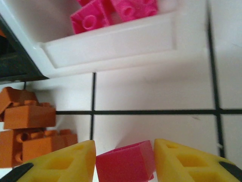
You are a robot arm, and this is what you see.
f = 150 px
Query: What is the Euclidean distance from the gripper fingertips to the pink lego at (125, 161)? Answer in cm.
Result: 0.8 centimeters
